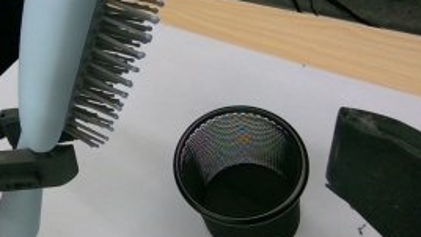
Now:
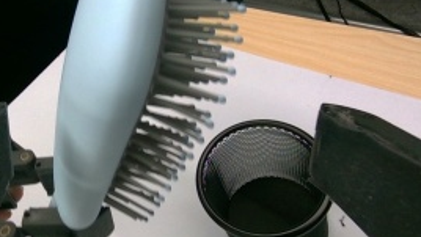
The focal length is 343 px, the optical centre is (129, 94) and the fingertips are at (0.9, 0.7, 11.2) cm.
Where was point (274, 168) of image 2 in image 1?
[250, 154]
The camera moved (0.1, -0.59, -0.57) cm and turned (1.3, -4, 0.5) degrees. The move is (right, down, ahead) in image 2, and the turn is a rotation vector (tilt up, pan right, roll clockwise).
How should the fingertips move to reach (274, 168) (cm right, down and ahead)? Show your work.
Match in image 1: (250, 154)
Lens distortion: small
With the camera's turn undone = (250, 154) rotated by (-1.3, 4, -0.5) degrees = (279, 163)
Shift in x = 279 - 274 = 5 px, too small to triangulate
Depth by eye ≈ 30.9 cm
Right of the camera = (x - centre x) · depth / focal length = (274 - 129) · 30.9 / 343 = 13.1 cm
Down from the camera = (y - centre y) · depth / focal length = (168 - 94) · 30.9 / 343 = 6.7 cm
From the fingertips = (right, down, depth) - fingertips = (13.1, 6.7, 30.9) - (0.9, 0.7, 11.2) = (12.2, 6.0, 19.7) cm
If I closed now, would that point be between the fingertips? no
